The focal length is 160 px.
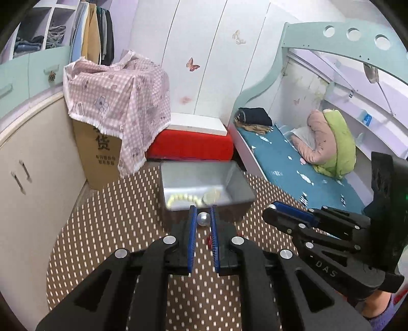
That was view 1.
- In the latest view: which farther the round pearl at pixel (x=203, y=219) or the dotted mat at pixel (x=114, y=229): The dotted mat.
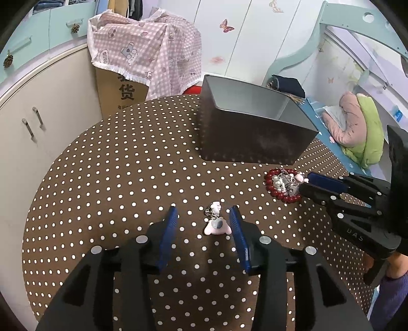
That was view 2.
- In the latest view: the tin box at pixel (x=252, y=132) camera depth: 15.4 cm.
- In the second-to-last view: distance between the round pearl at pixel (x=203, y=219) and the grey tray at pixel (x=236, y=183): 18.5 cm.
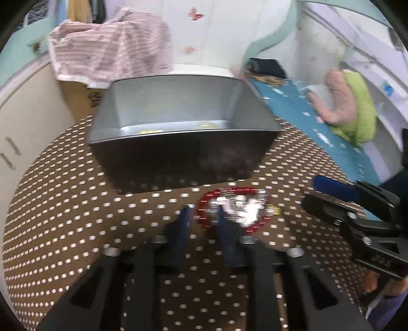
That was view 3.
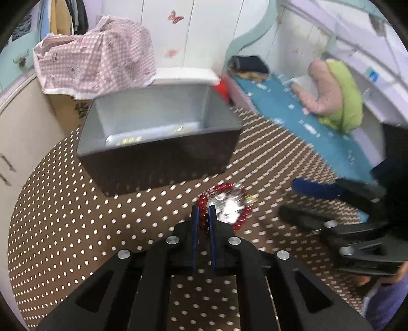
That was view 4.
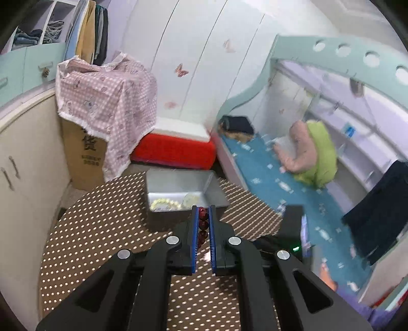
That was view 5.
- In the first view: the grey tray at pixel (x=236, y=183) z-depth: 29.8 cm.
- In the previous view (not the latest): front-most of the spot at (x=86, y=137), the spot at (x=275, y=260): The spot at (x=275, y=260).
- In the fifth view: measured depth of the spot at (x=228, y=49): 116.8 cm.
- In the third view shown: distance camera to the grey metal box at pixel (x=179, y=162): 11.4 cm.
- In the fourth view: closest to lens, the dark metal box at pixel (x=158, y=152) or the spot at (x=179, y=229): The spot at (x=179, y=229).
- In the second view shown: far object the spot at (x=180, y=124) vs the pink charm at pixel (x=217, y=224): The spot at (x=180, y=124).
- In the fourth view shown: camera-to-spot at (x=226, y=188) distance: 16.2 cm.
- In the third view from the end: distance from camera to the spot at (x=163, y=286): 9.5 cm.
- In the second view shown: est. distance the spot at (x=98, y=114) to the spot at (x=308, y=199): 115.5 cm.
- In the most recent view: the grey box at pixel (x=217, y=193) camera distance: 32.2 cm.
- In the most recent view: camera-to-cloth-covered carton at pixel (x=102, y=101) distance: 60.7 cm.
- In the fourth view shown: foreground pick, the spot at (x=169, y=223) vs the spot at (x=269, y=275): The spot at (x=269, y=275).
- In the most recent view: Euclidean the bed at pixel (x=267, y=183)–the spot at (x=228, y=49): 128.2 cm.
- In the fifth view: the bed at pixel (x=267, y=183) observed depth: 108.8 cm.
